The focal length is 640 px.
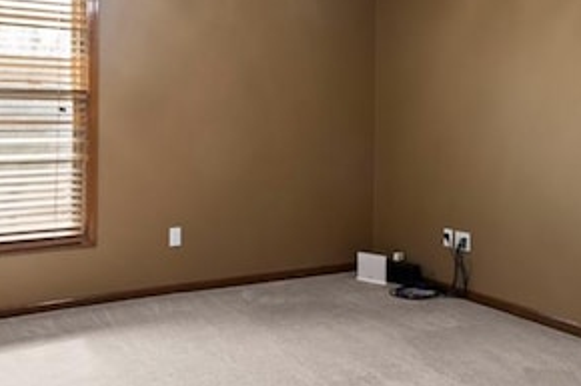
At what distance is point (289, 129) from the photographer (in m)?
4.53

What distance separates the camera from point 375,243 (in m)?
4.97

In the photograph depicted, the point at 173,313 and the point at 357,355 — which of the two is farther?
the point at 173,313

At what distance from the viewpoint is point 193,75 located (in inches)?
161

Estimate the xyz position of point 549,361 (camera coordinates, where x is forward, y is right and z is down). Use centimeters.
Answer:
(315, 123, 78)

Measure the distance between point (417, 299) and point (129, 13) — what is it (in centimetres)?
253

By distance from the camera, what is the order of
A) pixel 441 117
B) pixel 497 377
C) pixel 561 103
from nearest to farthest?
pixel 497 377
pixel 561 103
pixel 441 117

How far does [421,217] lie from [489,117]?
91 centimetres

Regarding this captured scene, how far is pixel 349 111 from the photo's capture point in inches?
188

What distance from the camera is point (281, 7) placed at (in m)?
4.39

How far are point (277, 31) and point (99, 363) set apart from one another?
2473 mm

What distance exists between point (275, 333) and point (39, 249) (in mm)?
1425

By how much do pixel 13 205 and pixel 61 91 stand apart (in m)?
0.70

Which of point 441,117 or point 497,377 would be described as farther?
point 441,117

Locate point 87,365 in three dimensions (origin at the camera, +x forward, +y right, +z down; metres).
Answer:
(3.02, -0.93, 0.78)

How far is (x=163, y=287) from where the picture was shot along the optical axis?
4.13 meters

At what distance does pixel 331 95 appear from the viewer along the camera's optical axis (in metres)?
4.68

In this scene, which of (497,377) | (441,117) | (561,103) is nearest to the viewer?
(497,377)

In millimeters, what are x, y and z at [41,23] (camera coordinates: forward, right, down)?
(3570, -1429, -978)

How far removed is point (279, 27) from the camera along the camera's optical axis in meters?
4.40

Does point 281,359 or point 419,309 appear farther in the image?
point 419,309

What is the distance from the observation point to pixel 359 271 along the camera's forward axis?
15.3 feet

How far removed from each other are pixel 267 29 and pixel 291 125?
27.5 inches
